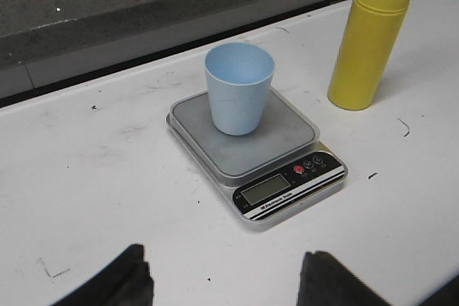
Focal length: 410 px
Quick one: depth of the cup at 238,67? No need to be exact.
about 47 centimetres
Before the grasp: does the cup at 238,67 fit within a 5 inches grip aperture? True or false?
true
